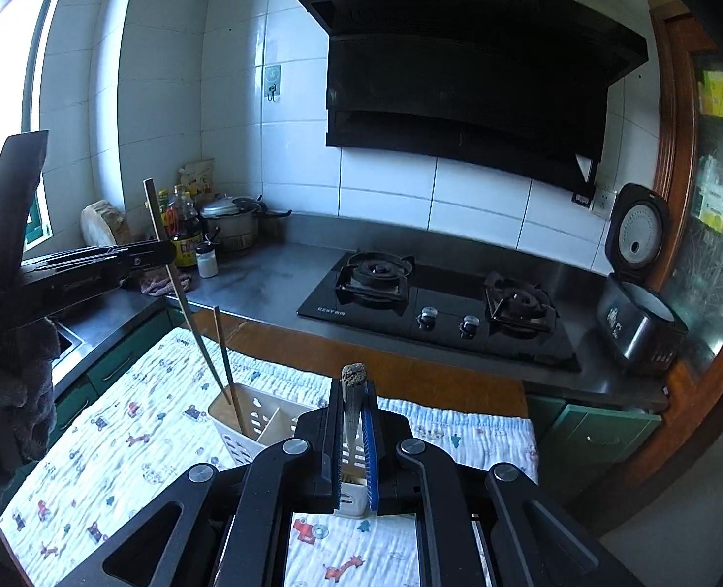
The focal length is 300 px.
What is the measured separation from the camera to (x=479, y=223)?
0.972 metres

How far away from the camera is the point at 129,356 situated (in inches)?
26.21

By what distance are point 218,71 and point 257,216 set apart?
695 mm

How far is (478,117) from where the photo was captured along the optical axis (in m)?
0.732

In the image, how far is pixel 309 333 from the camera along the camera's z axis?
0.680 m

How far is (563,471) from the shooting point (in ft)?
2.104

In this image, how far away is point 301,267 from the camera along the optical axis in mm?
978

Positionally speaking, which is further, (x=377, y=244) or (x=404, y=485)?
(x=377, y=244)

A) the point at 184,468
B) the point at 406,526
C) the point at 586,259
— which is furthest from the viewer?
the point at 586,259

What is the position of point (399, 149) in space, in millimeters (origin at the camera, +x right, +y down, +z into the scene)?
(122, -452, 873)

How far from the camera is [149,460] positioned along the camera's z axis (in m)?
0.329

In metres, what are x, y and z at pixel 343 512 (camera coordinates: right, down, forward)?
(-0.019, 0.271, 0.304)

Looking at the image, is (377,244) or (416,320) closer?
(416,320)

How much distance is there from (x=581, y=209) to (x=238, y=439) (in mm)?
1142

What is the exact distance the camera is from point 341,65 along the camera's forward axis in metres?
0.746

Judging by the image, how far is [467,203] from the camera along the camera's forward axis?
0.951 meters

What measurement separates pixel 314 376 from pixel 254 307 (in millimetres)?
317

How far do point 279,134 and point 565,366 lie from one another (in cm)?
118.4

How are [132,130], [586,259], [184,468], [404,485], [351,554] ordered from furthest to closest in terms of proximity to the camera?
[586,259]
[132,130]
[184,468]
[351,554]
[404,485]

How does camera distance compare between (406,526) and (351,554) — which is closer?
(351,554)

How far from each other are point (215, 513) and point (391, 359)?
1.849 feet

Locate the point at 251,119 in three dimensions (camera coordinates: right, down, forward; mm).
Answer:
(-416, -689, 988)

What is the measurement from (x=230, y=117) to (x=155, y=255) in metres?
1.140
